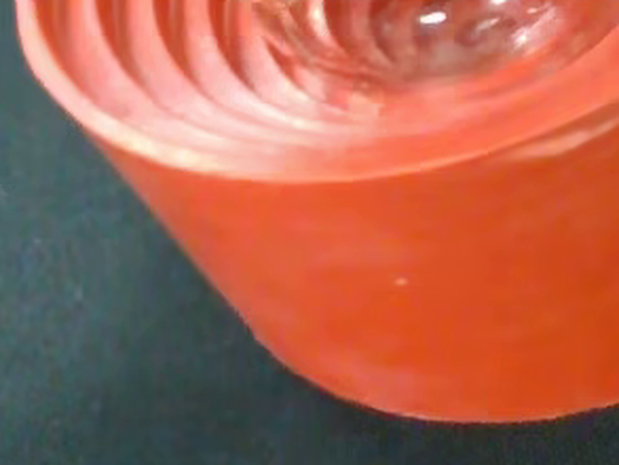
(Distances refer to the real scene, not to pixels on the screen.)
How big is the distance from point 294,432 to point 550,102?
0.212 ft

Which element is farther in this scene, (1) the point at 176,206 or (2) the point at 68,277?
(2) the point at 68,277

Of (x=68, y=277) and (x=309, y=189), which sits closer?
(x=309, y=189)

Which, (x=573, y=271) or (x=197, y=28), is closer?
(x=573, y=271)

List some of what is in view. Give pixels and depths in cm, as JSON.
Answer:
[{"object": "stand", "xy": [522, 248], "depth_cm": 12.0}]

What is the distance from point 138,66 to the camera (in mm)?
144

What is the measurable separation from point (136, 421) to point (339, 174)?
0.067 m

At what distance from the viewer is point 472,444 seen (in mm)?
149

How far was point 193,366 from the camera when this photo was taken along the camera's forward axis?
0.558 feet

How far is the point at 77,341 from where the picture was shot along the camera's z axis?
18.0cm

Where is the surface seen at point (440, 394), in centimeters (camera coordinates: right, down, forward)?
(1.5, 1.8, 14.5)

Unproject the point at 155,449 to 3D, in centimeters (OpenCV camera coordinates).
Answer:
(-1.9, 2.7, 16.5)

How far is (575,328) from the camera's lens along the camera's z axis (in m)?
0.132

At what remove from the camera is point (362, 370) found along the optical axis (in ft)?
0.481

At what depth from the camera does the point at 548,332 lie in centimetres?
13.2

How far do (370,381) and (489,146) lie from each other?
47 mm

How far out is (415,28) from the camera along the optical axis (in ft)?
0.464

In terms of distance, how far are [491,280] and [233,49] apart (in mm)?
48
